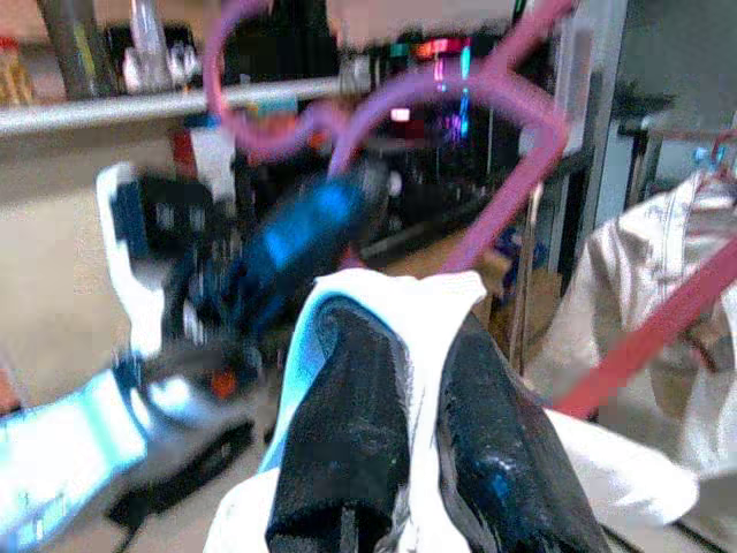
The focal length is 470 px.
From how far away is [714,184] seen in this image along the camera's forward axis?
30.04 inches

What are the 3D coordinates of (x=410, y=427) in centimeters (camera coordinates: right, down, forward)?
(0.6, 2.3, 6.8)

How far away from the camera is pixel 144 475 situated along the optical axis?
0.737 feet

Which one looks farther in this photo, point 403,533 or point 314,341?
point 314,341

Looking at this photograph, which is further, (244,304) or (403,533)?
(244,304)

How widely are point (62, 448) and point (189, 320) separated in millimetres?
97

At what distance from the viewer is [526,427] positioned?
62 mm

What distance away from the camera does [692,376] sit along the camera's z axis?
77.6 centimetres

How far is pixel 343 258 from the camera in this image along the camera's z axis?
157 mm

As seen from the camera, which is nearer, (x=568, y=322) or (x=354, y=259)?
(x=354, y=259)

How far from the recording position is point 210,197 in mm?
223

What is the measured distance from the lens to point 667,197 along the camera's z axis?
2.583 feet

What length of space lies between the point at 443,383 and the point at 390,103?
0.355 feet

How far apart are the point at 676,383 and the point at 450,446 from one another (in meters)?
0.95

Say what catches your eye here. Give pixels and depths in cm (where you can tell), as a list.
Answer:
- pink hanger (507, 86)
- cloth (420, 302): 8.3 cm

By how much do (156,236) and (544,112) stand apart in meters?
0.16

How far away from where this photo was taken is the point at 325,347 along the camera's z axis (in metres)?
0.10

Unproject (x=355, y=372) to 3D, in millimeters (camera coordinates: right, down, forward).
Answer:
(-2, 15, 67)
